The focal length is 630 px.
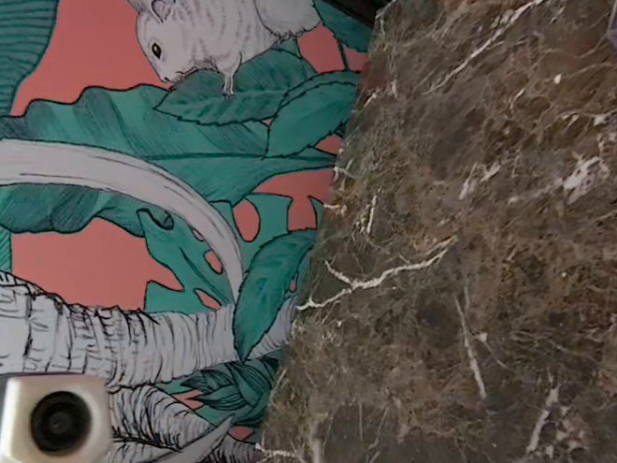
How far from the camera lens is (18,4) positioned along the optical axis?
69.3cm

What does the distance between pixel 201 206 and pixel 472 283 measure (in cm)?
39.0

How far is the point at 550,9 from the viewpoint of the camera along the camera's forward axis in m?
0.49

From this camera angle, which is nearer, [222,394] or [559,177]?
[559,177]

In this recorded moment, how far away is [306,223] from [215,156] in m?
0.14

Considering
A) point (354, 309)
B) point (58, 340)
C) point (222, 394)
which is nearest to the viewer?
point (354, 309)

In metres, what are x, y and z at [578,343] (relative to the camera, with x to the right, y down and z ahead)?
(0.154, 0.062, 0.354)

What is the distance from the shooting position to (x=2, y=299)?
0.66 metres

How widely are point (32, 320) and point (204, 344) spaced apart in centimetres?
19.3

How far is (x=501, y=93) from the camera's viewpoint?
1.674 feet

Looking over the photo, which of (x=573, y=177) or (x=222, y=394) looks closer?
(x=573, y=177)

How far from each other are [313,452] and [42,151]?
41.2 centimetres

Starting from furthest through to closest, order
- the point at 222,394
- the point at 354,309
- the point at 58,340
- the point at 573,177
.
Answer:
the point at 222,394 > the point at 58,340 > the point at 354,309 > the point at 573,177

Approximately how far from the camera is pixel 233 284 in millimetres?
769

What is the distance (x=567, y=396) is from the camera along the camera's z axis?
0.35 m

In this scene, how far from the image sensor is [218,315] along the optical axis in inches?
29.91

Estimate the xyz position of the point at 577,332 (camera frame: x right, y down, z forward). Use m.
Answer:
(0.154, 0.057, 0.357)

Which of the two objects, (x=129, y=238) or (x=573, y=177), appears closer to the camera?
(x=573, y=177)

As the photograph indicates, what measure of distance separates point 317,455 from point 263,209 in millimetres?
311

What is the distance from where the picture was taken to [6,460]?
204mm

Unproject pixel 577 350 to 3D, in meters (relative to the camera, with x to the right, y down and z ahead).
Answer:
(0.153, 0.065, 0.353)

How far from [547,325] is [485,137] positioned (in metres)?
0.18

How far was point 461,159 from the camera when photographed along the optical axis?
20.84 inches
